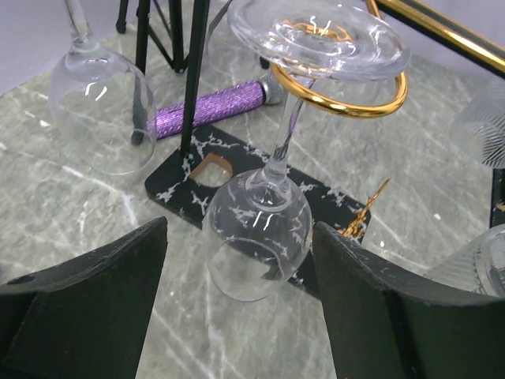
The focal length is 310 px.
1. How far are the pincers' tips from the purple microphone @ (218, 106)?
About 33.8 cm straight-line.
